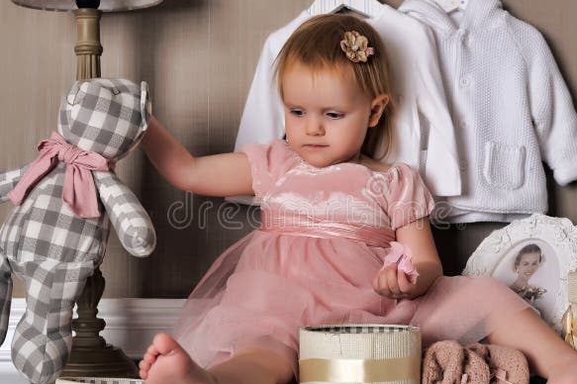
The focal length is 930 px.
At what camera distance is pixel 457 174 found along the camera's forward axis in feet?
5.10

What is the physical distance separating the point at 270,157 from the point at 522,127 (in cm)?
44

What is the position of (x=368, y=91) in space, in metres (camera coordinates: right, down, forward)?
(0.13, -0.16, 1.52)

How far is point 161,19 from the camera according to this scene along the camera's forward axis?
1.72m

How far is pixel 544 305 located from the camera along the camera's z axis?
1520 mm

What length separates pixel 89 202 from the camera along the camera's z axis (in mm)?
1345

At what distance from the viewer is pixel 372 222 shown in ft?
4.85

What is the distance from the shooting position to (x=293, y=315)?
1.32 meters

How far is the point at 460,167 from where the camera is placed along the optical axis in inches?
63.2

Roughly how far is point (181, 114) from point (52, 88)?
0.79ft

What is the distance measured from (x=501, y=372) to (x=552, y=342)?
0.09 m

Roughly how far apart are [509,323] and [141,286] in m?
0.70

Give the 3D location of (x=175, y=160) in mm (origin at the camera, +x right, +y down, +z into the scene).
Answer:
(-188, -52, 1558)

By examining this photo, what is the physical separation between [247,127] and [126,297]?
0.38 metres

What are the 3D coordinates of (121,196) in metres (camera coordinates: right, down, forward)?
(-0.24, 0.01, 1.34)

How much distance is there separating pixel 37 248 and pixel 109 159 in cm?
17

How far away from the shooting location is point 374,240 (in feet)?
4.81

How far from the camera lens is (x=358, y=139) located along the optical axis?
4.98 feet
